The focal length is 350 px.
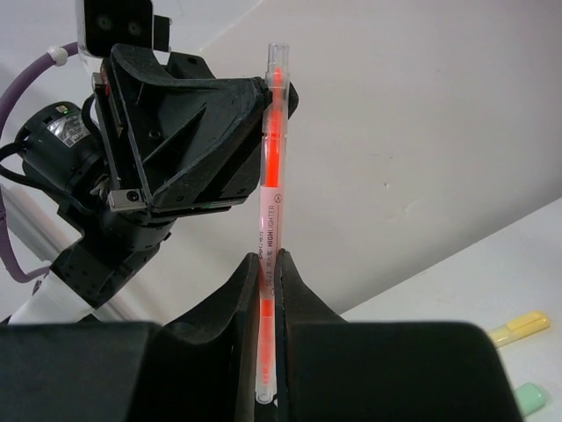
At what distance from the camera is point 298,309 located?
0.085m

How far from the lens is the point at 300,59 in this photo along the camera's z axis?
1.882 feet

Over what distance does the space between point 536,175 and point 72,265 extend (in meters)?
0.726

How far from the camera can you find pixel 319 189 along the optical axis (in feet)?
2.122

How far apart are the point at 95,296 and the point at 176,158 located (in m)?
0.198

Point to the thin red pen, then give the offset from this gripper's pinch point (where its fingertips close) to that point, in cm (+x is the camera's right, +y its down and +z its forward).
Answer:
(270, 202), offset (0.1, -2.3, -1.6)

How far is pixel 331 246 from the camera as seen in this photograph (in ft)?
2.246

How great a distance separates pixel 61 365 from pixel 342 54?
0.616m

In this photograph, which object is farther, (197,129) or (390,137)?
(390,137)

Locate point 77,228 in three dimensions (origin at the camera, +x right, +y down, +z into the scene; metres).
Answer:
(-0.164, 0.012, 0.276)

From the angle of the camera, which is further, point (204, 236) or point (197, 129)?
point (204, 236)

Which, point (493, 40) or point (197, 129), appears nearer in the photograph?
point (197, 129)

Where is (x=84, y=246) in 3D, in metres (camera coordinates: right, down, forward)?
(-0.158, 0.026, 0.275)

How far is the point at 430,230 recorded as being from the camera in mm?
664

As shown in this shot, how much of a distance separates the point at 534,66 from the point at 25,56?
2.831ft

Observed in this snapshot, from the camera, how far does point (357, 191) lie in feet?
2.117

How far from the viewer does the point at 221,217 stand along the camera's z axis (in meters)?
0.670

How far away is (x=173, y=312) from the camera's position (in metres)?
0.751
